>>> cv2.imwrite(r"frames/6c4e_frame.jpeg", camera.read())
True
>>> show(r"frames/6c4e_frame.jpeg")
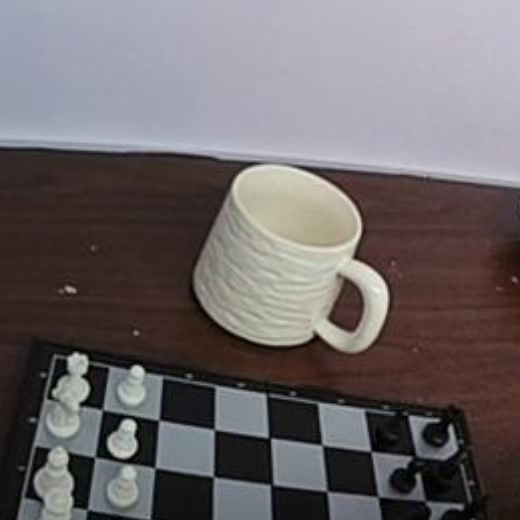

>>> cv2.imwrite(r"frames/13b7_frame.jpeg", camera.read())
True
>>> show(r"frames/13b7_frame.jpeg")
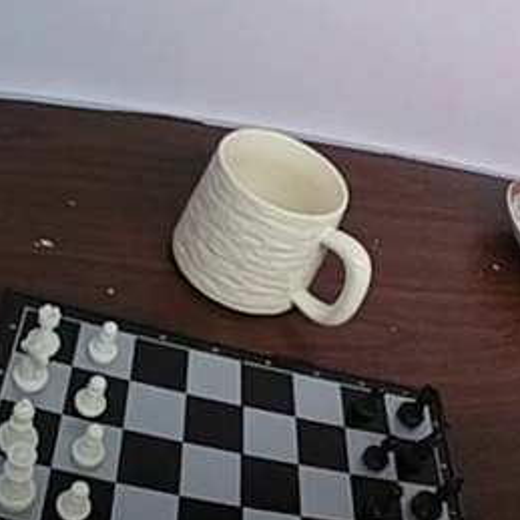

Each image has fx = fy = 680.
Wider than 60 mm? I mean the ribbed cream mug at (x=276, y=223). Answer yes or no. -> yes
